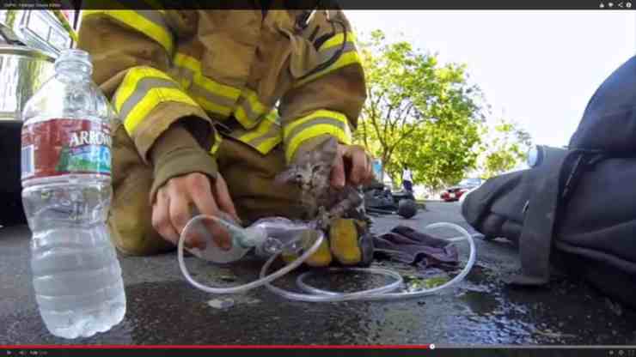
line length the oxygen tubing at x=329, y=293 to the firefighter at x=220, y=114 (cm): 53.6
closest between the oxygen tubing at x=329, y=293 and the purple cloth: oxygen tubing
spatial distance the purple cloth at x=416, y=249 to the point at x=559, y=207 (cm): 32.7
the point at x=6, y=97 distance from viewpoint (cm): 142.3
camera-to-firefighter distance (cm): 114.8
